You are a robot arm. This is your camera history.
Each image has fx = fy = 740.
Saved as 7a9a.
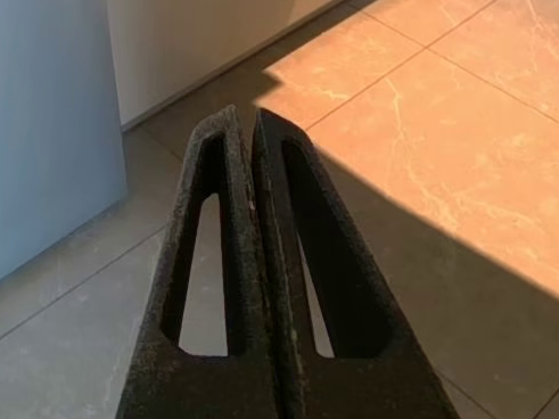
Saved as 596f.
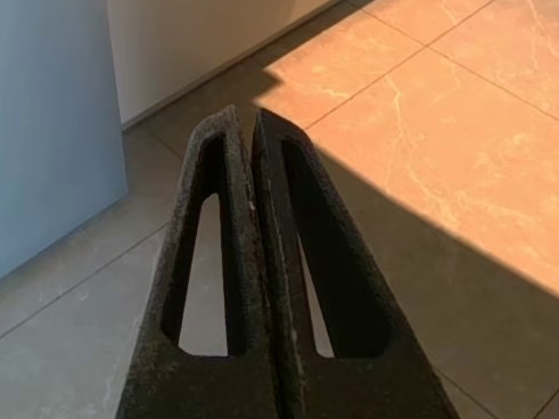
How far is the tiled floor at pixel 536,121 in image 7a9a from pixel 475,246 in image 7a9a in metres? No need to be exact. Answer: 0.3
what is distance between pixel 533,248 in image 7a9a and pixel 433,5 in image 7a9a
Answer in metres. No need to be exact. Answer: 0.7
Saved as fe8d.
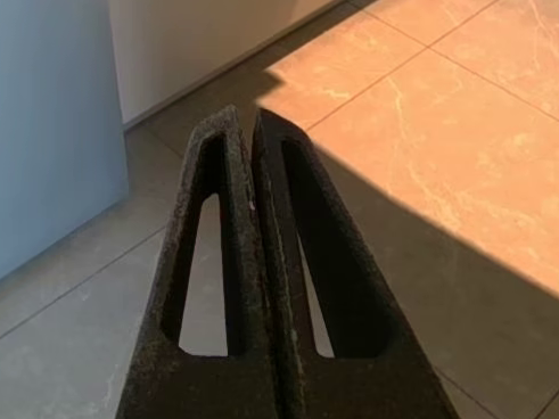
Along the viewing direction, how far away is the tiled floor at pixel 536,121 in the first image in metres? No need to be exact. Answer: 1.4
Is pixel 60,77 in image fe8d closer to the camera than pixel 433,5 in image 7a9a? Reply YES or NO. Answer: YES.
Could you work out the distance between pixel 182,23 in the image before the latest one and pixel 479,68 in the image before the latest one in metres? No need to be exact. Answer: 0.6
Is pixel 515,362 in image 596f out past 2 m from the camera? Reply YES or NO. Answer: NO.
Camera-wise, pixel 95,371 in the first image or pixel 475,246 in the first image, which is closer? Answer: pixel 95,371 in the first image
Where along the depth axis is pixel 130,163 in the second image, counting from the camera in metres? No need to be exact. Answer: 1.3
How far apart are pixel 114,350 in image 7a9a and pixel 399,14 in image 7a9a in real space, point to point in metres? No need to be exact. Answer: 1.0
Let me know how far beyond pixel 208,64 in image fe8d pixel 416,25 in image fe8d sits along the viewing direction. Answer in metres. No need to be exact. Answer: 0.3
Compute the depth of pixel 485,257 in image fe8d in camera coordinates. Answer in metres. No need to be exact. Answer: 1.2
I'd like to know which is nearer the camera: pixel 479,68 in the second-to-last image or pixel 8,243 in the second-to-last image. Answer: pixel 8,243 in the second-to-last image
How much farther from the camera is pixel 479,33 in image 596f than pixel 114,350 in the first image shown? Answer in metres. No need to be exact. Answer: 0.5
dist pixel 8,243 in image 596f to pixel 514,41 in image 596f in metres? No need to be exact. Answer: 1.1
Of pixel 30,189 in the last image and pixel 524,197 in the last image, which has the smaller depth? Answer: pixel 30,189 in the last image
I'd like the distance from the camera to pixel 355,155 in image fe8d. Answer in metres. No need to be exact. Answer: 1.4
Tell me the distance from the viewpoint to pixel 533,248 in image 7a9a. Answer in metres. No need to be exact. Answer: 1.2
